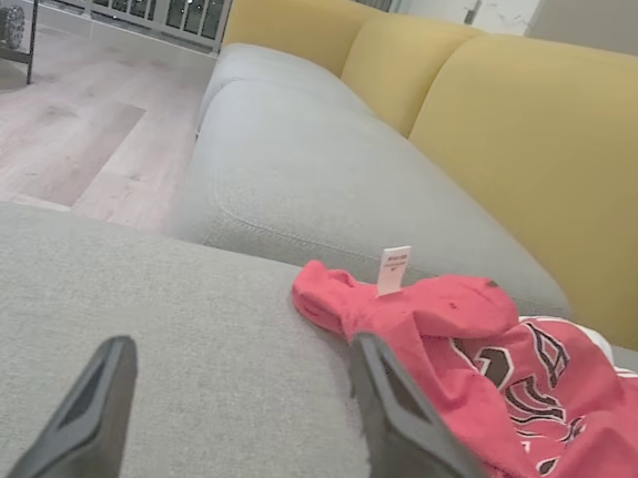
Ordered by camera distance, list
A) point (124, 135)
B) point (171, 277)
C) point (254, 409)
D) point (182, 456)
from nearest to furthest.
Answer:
point (182, 456)
point (254, 409)
point (171, 277)
point (124, 135)

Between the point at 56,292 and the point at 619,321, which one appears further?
the point at 619,321

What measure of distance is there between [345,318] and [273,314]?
56 mm

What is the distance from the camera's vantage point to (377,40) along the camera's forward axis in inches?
84.57

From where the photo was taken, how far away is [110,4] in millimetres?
3109

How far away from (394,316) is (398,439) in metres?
0.228

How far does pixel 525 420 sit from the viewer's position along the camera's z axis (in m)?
0.334

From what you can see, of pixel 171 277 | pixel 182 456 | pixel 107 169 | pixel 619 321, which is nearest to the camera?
pixel 182 456

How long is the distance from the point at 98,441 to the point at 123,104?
2.202 m

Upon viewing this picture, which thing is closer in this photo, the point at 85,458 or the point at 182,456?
the point at 85,458

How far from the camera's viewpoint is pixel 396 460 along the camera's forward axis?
83mm

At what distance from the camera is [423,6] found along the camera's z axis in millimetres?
2602

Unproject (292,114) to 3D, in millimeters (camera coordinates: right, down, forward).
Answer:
(-61, -266, 1181)

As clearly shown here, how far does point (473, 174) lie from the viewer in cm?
122.7

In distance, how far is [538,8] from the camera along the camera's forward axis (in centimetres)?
171.0

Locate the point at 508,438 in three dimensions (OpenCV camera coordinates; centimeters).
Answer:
(9.2, 9.9, 27.9)

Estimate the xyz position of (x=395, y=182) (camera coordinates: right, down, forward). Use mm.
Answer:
(123, -94, 939)

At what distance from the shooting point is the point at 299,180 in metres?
0.769

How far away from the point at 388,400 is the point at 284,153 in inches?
31.66

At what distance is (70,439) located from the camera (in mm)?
73

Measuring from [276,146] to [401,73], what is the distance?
1.034m

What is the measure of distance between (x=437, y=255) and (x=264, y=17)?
2052 mm

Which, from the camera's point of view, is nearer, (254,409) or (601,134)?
(254,409)
